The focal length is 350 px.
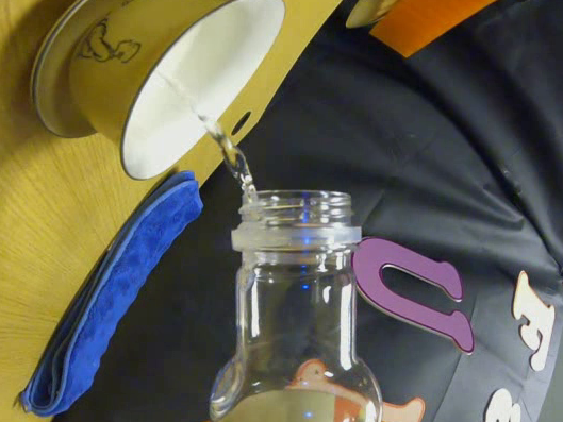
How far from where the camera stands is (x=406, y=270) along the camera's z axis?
0.724 metres

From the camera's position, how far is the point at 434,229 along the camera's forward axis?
829 mm

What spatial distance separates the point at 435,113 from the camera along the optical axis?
932mm

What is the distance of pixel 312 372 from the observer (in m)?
0.088

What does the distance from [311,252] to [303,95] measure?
0.846 m

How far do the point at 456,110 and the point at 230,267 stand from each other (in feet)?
2.683

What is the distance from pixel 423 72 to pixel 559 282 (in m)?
1.087

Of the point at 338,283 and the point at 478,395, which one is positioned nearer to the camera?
the point at 338,283

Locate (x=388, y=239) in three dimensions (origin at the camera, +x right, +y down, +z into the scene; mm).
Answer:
(247, 70, 758)

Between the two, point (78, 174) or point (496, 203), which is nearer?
point (78, 174)

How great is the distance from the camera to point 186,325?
536 millimetres

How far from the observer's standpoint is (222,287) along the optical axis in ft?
1.936

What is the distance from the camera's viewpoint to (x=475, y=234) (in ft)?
2.915

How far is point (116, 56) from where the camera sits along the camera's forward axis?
88mm

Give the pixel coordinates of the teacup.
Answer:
(172,74)

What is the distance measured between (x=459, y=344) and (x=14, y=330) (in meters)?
0.841

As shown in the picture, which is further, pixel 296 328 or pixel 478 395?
pixel 478 395

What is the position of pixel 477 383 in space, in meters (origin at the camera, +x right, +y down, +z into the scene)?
(0.511, 0.481, 0.667)

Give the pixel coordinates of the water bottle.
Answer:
(294, 383)
